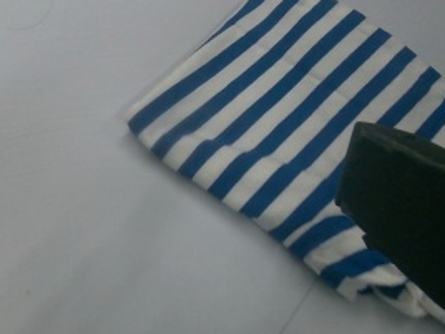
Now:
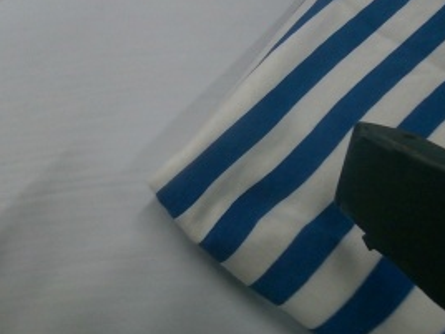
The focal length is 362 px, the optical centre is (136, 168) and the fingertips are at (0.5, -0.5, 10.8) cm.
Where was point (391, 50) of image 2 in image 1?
[289, 69]
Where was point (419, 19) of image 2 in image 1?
[303, 51]
